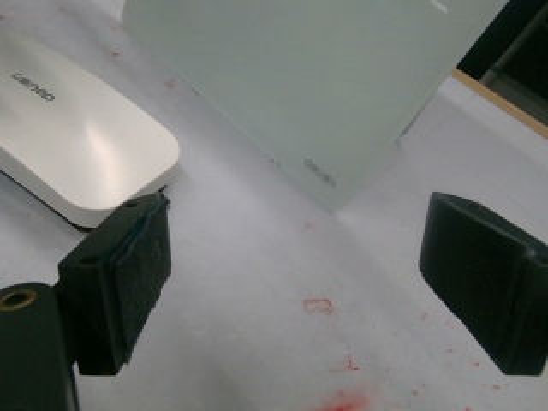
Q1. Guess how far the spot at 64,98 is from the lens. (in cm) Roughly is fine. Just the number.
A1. 17

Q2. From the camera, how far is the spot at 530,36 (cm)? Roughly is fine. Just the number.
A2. 151

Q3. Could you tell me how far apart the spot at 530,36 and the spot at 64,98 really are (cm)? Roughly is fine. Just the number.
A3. 186

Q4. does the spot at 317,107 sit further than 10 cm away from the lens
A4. Yep.

